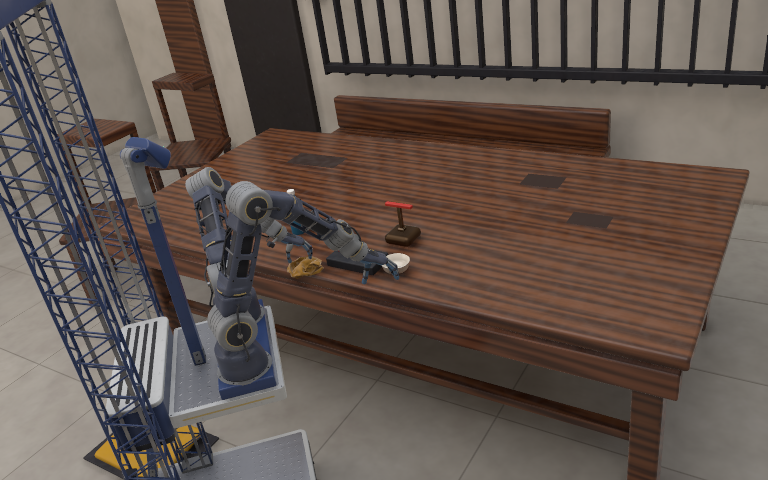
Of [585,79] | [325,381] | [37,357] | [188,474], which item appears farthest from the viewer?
[585,79]

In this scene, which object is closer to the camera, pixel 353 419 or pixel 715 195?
pixel 715 195

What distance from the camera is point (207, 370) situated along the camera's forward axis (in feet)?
6.737

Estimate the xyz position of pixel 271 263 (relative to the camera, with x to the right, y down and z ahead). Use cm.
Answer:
(-45.6, 9.5, 273.6)

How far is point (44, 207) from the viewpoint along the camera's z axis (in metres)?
5.621

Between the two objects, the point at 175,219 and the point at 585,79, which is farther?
the point at 585,79

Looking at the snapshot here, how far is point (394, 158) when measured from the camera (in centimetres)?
353.4

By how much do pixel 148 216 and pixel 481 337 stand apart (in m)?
1.131

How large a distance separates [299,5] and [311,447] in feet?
11.545

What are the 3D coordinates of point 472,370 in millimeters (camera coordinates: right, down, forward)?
(411, 606, 3134)

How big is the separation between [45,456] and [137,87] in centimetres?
456.9

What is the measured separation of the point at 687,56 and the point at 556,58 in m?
0.773

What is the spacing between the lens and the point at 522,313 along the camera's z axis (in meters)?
2.217

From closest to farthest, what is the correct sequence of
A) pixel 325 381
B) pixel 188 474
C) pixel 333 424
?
pixel 188 474 < pixel 333 424 < pixel 325 381

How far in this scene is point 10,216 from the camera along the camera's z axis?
148.1cm

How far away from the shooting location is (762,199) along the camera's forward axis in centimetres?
406.0

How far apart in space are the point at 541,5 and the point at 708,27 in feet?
3.186

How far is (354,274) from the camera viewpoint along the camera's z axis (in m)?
2.574

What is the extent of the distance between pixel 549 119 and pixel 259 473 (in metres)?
2.833

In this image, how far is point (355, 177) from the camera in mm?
3385

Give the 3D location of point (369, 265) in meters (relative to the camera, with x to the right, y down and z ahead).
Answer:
(-0.045, 0.079, 2.102)

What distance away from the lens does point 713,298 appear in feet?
11.016

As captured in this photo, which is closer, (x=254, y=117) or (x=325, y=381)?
(x=325, y=381)
